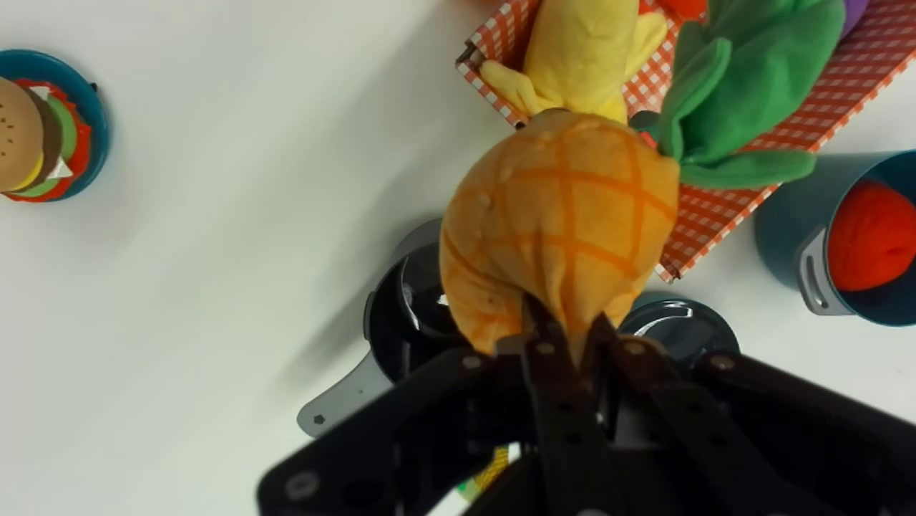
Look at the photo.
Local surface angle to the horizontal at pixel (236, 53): 0 deg
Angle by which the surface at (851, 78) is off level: 77 deg
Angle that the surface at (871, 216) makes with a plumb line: 62 deg
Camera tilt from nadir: 12 deg
